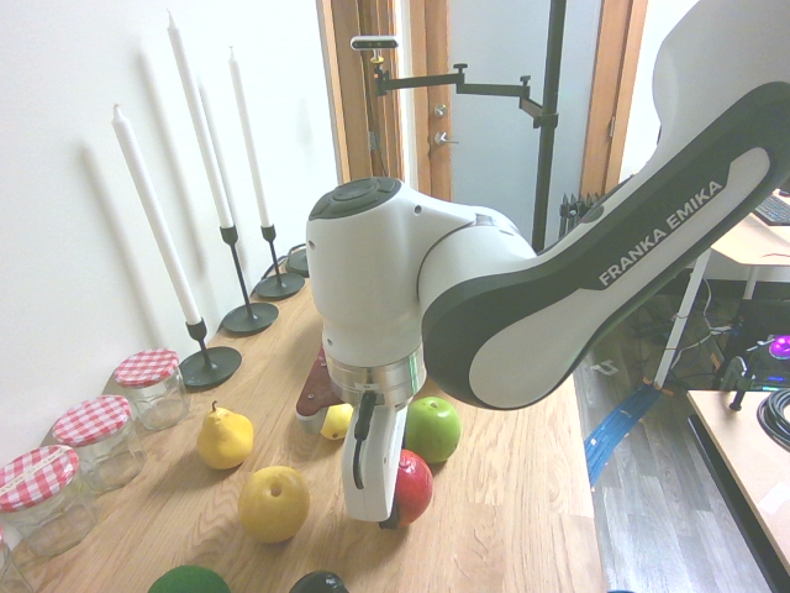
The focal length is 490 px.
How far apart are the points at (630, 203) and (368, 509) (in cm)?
29.4
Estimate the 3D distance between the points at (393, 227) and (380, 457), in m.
0.175
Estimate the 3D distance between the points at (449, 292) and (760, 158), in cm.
18.6
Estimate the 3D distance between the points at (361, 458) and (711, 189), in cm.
28.4
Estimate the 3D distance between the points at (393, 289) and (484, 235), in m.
0.076
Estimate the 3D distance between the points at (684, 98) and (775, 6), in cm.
6.7
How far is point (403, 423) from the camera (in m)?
0.475
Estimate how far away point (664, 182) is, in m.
0.266
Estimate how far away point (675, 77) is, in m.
0.298
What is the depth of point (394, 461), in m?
0.424
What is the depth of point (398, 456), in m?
0.444
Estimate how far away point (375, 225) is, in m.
0.333
